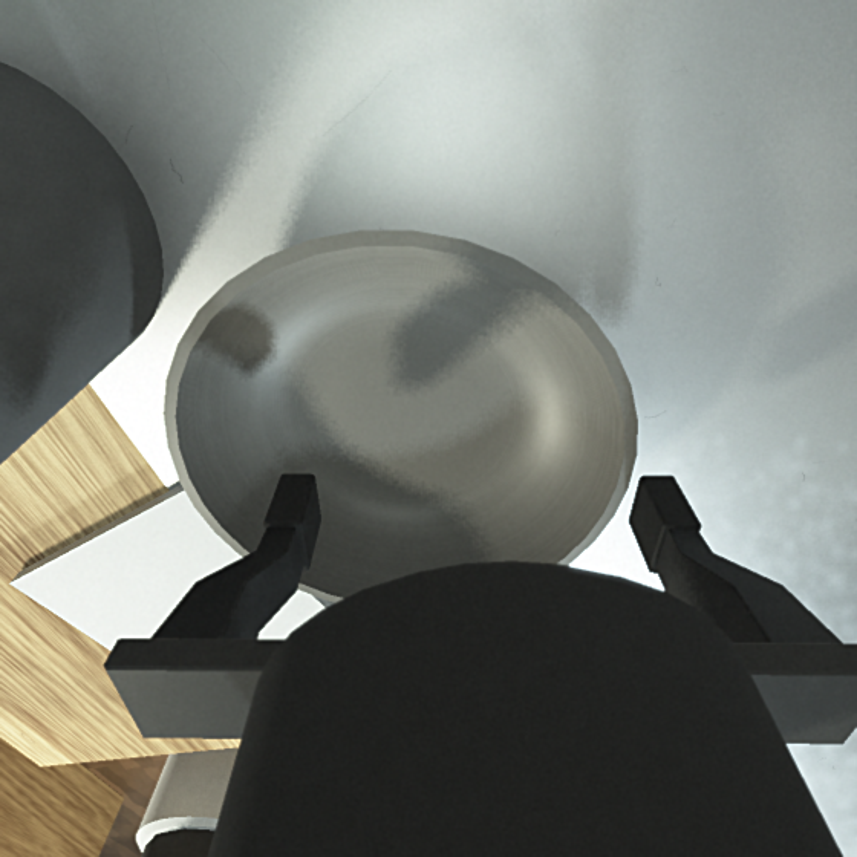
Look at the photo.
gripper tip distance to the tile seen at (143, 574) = 0.130 meters
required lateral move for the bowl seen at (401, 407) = left
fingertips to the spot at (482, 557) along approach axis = 0.011 meters
